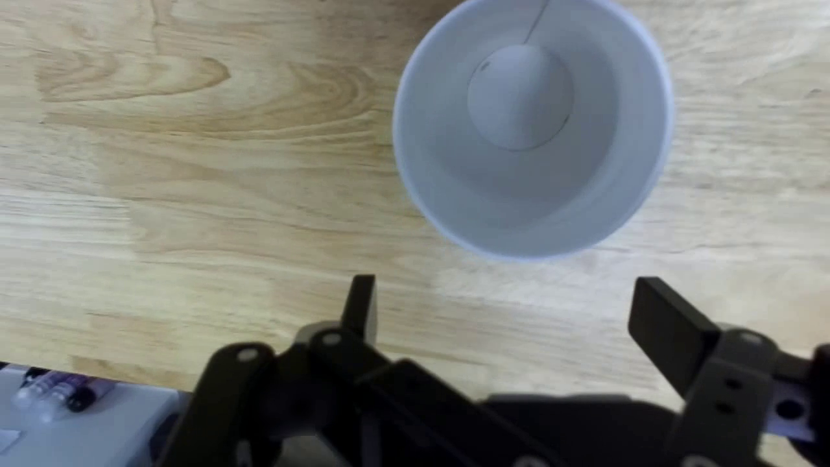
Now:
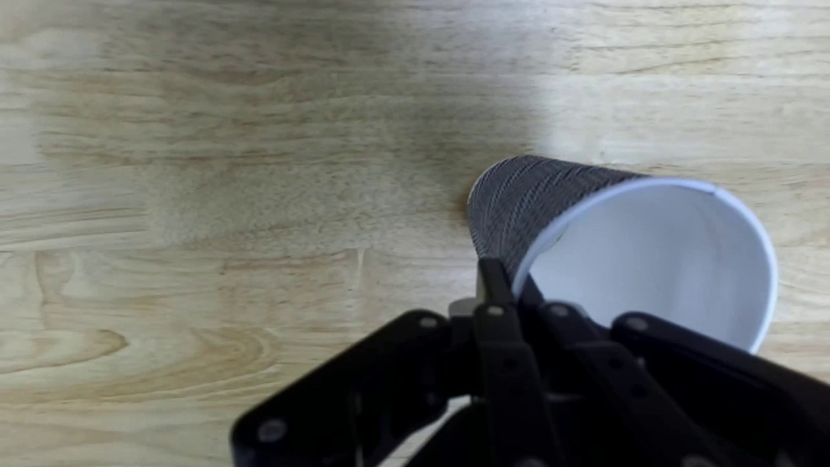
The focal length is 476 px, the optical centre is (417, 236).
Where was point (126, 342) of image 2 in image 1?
[228, 74]
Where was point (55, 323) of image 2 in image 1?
[165, 48]
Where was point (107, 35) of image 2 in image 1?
out of view
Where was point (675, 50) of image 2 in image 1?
out of view
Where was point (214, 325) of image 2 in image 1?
[311, 61]
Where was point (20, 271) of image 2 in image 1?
out of view
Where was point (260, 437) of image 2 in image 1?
on the gripper
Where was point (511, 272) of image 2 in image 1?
on the gripper
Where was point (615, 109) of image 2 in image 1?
out of view
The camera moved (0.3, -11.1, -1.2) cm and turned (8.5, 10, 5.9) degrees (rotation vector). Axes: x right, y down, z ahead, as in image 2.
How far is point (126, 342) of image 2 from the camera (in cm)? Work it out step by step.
Match in image 1: (228, 74)
Lens distortion: small
Corrected for the turn = (228, 74) rotated by (-8.5, -10, -5.9) degrees = (120, 164)
Disparity in y = 164 - 342 = -178 px
Pixels from centre = 164 - 236 = -72 px
Depth = (focal length × move down - pixels from centre × move ahead) / disparity = (476 × (-11.1) - (-72) × (-1.2)) / (-178) = (-5283.6 - 86.4) / (-178) = -5370 / (-178) = 30.2 cm
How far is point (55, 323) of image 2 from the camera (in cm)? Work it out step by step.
Match in image 1: (165, 48)
Lens distortion: small
Corrected for the turn = (165, 48) rotated by (-8.5, -10, -5.9) degrees = (45, 141)
Disparity in y = 141 - 323 = -182 px
Pixels from centre = 141 - 236 = -95 px
Depth = (focal length × move down - pixels from centre × move ahead) / disparity = (476 × (-11.1) - (-95) × (-1.2)) / (-182) = (-5283.6 - 114) / (-182) = -5397.6 / (-182) = 29.7 cm
